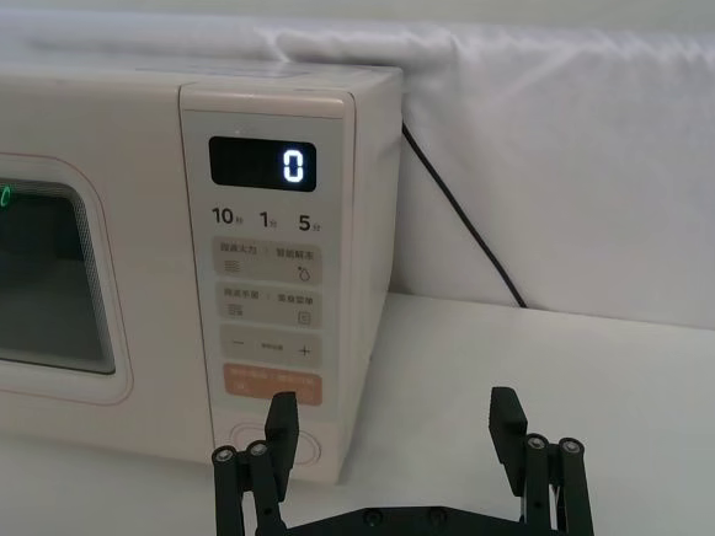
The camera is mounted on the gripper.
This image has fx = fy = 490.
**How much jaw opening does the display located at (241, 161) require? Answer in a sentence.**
From the image, the width of the display located at (241, 161) is estimated at 2.3 cm.

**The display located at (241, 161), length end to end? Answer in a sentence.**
The longest measurement of the display located at (241, 161) is around 5.1 cm.

